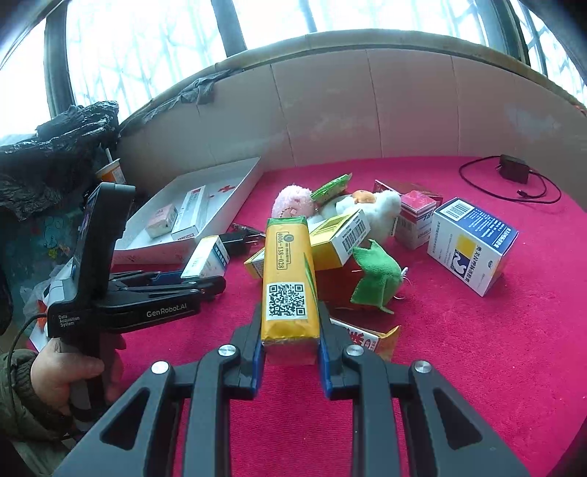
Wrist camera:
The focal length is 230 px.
How much distance separates the camera from the point at [468, 161]? Roughly is fine.
about 356 mm
What's the depth of the point at [166, 180] in this frame? Roughly is fine.
about 572 mm
How far is the point at [216, 185] from me, looking through this camera? Roughly is fine.
about 507 mm
What's the camera-distance offset of the point at [341, 318] beyond the point at [120, 326]? Roughly is fine.
about 69 mm
